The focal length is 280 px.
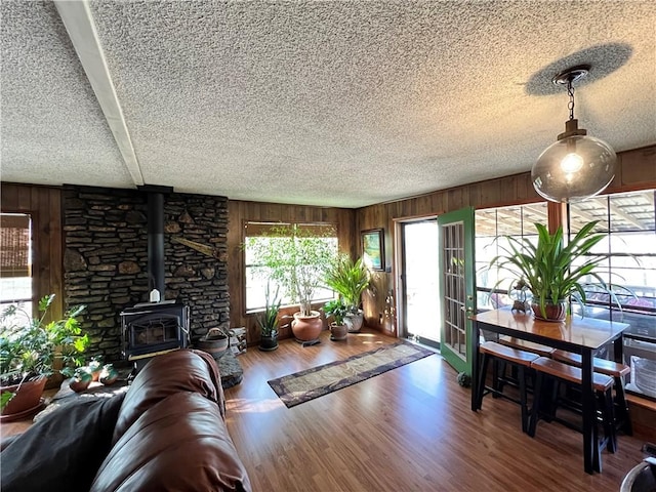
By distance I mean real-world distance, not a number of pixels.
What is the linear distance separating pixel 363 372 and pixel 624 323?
8.09ft

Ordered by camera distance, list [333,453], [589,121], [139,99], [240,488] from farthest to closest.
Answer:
[333,453] → [589,121] → [139,99] → [240,488]

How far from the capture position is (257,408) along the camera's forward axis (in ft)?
8.77

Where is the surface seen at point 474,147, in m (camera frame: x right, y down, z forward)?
(1.13, -0.77, 2.16)

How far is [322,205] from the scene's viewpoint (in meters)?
5.09

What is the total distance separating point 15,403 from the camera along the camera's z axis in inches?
101

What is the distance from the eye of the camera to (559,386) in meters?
2.51

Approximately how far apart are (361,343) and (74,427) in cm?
355

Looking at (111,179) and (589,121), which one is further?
(111,179)

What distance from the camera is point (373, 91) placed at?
1349mm

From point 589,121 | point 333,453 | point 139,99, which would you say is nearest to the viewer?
point 139,99

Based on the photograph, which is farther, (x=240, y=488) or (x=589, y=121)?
(x=589, y=121)

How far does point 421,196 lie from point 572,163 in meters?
2.89

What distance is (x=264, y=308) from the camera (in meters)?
4.61

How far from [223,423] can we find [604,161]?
76.9 inches

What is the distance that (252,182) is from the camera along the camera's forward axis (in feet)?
10.6

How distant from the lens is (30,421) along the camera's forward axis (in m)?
2.57

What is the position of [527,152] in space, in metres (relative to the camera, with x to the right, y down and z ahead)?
(1.64, -0.77, 2.29)

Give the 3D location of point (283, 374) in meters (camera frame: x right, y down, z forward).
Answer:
(-0.54, 1.56, 3.37)

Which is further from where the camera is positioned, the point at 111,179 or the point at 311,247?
the point at 311,247

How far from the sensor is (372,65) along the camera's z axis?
1.14m

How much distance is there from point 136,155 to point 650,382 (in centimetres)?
450

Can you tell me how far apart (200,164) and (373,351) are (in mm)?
3288
